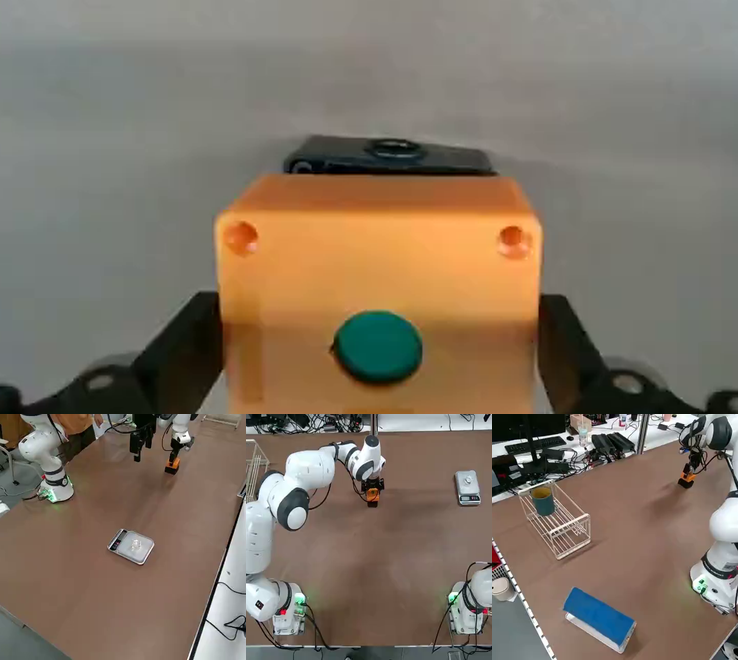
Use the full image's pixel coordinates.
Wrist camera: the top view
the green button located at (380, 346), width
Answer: The green button located at (380, 346) is roughly 0.9 inches across.
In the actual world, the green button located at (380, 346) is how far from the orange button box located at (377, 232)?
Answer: The distance from the green button located at (380, 346) to the orange button box located at (377, 232) is 1.1 inches.
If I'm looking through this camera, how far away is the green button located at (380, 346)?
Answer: The green button located at (380, 346) is at a depth of 5.1 inches.
